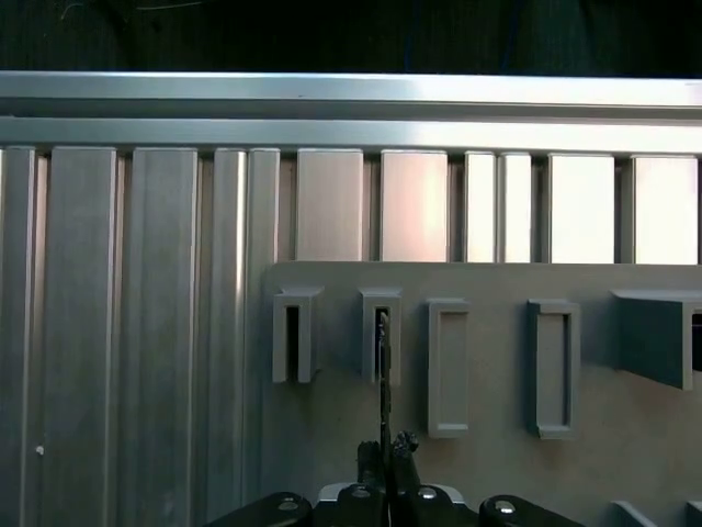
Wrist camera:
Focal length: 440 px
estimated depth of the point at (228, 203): 205 mm
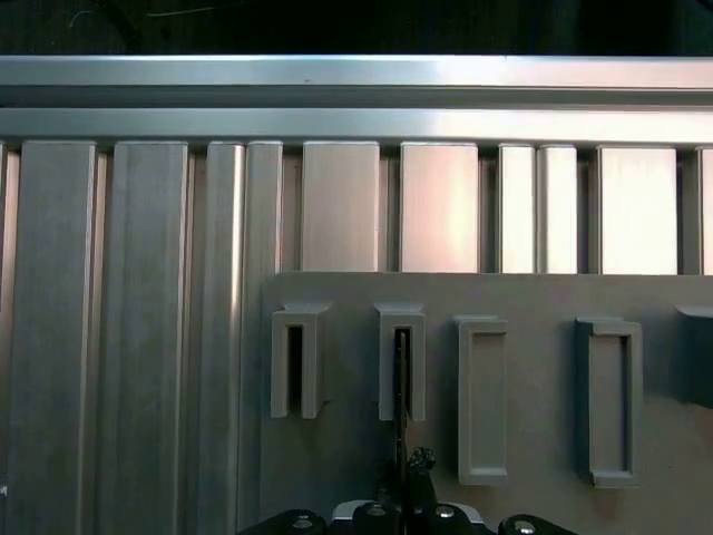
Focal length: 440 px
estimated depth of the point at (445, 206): 175 mm
